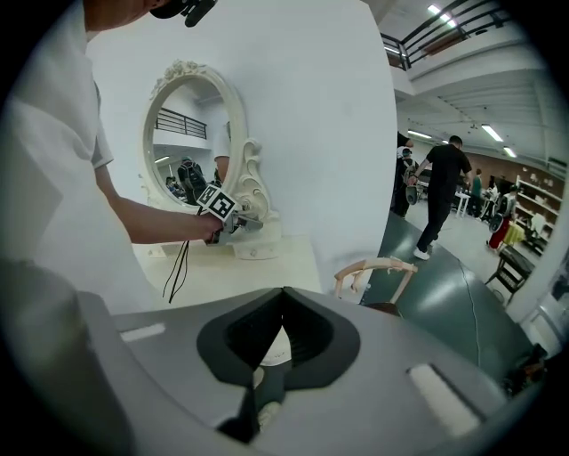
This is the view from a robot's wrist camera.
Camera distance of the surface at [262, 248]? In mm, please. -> 482 mm.
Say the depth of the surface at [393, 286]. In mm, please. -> 1096 mm.
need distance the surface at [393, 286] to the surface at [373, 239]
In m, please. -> 0.981 m.
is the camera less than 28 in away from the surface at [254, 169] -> Yes.
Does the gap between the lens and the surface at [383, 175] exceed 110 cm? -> No.
